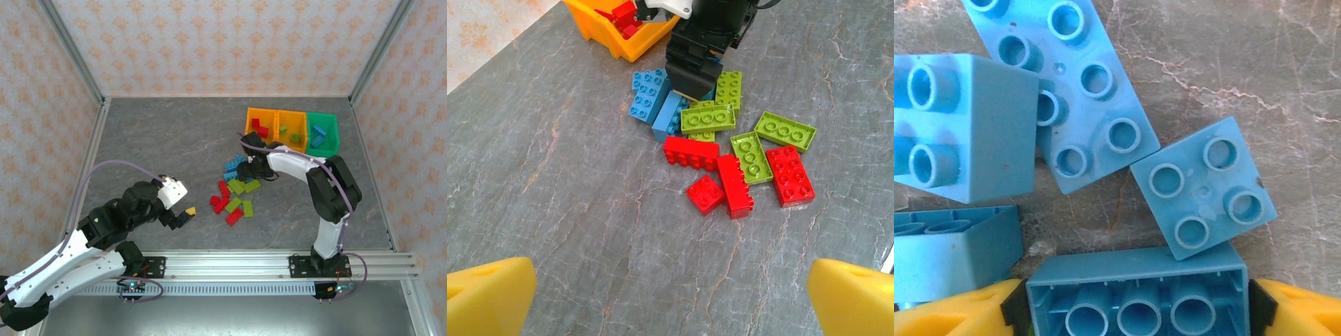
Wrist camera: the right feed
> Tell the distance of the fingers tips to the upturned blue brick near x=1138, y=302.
7 mm
